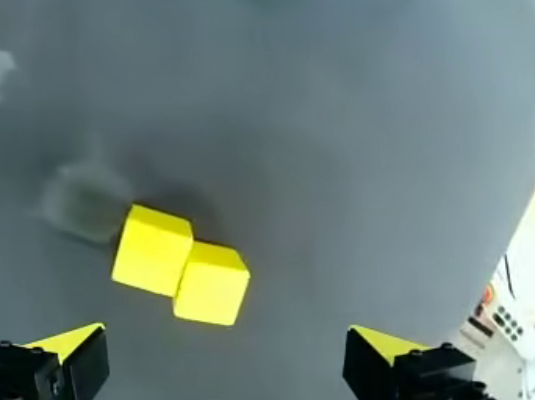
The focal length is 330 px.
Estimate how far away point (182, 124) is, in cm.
16.1
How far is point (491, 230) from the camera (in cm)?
22.8
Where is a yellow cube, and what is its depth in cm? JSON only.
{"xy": [215, 280], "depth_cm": 14.8}
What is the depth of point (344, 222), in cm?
19.1
